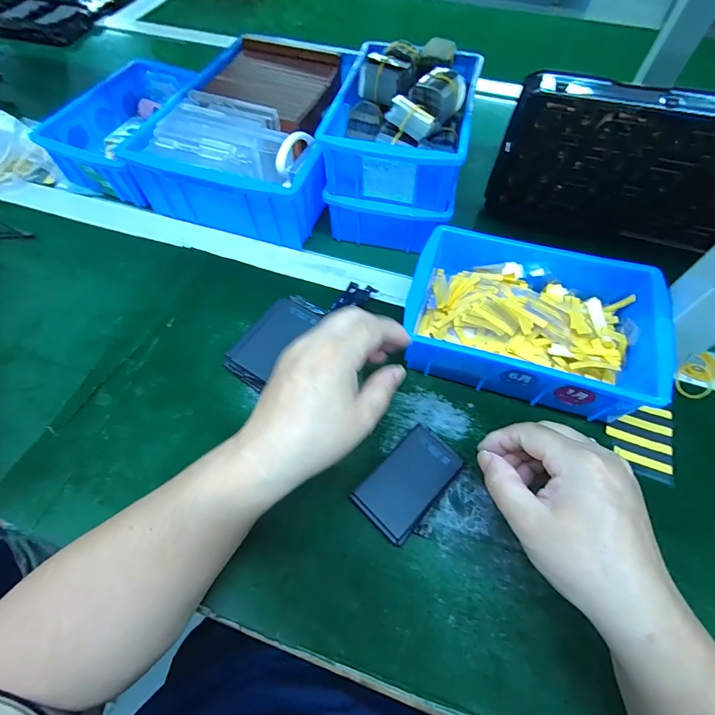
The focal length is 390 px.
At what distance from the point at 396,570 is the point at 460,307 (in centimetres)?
22.7

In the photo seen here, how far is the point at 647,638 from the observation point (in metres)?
0.174

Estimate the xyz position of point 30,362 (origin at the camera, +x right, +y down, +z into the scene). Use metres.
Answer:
(-0.304, 0.004, 0.359)

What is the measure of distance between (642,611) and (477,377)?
18.2cm

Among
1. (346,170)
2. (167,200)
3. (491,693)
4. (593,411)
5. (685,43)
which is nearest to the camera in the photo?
(491,693)

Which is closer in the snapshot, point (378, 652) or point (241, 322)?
point (378, 652)

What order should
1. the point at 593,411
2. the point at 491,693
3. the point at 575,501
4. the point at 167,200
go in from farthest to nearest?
the point at 167,200 > the point at 593,411 > the point at 491,693 > the point at 575,501

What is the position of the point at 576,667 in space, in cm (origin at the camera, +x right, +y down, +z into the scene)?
(14.0, 19.9, 24.7)

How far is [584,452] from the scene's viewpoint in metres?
0.206

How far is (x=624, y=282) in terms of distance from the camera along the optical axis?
34.8 centimetres

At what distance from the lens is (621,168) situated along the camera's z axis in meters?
0.316

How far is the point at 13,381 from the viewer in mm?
351

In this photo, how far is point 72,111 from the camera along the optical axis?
1.560 ft

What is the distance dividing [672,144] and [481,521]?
0.981ft

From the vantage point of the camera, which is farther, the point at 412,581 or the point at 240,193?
the point at 240,193

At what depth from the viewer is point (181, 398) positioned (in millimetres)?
341

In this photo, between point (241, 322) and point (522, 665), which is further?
point (241, 322)

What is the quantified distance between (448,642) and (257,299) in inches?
13.04

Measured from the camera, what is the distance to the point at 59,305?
38.8cm

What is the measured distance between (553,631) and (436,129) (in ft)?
1.359

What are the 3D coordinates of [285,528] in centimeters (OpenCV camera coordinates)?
(-5.5, 13.2, 29.6)

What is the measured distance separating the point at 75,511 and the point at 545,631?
0.350 meters

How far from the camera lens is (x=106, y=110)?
1.694 feet
